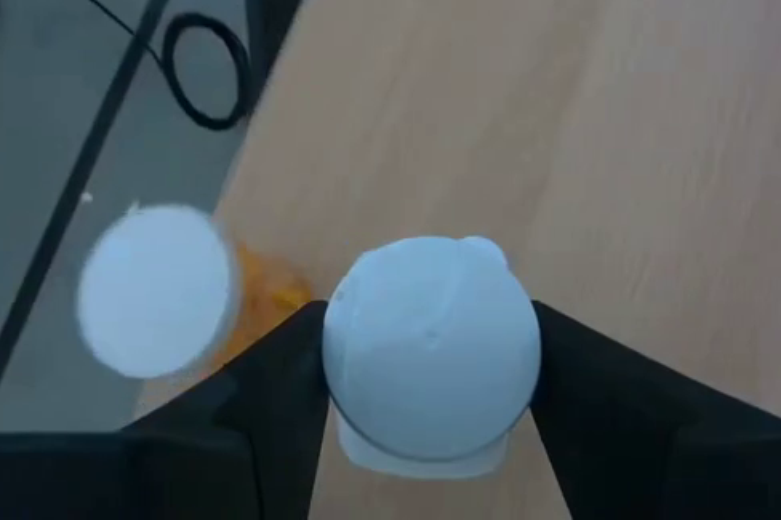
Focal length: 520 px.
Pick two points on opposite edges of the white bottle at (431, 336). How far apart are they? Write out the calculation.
True size ≈ 4.5 cm
Edge pixels: (431, 237), (431, 477)
Apparent size = 477 - 237 = 240 px
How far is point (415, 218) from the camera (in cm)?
18.4
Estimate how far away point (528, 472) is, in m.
0.157
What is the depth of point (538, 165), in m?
0.178
